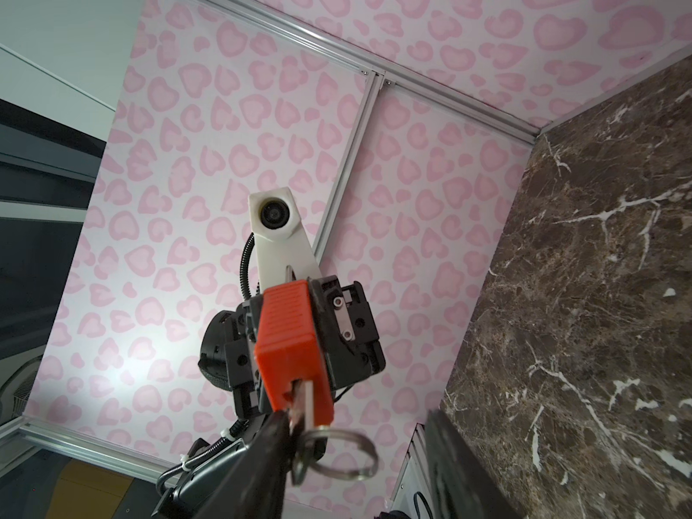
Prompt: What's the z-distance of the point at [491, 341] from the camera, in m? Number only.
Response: 0.56

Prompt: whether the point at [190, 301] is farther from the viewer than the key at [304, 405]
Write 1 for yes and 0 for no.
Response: 1

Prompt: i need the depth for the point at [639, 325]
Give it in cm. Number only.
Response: 31

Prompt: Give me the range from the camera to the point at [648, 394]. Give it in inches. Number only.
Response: 11

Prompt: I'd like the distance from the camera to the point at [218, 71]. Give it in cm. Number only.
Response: 69

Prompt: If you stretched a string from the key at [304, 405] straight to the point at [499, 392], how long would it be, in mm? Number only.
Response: 509

